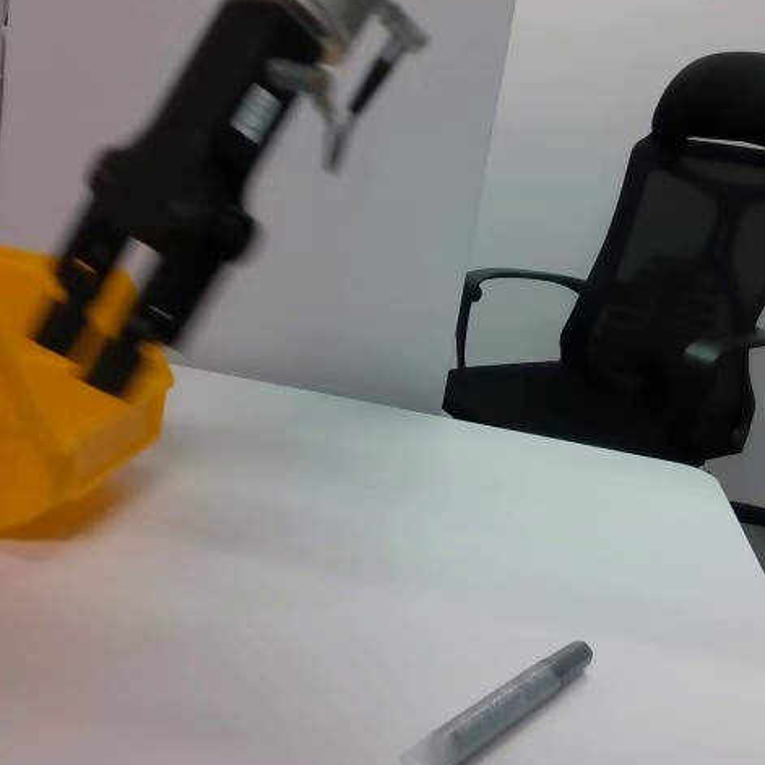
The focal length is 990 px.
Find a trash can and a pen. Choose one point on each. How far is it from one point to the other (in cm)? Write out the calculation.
Trash can: pixel (2, 414), depth ~ 46.1 cm
Pen: pixel (501, 707), depth ~ 39.2 cm
Difference across the image ~ 25.2 cm
Depth difference = 46.1 - 39.2 = 6.9 cm
Straight-line distance = sqrt(difference across the image**2 + depth difference**2) = sqrt(25.2**2 + 6.9**2) = 26.1 cm
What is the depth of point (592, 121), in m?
2.604
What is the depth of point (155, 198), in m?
0.393
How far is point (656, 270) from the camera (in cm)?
225.3
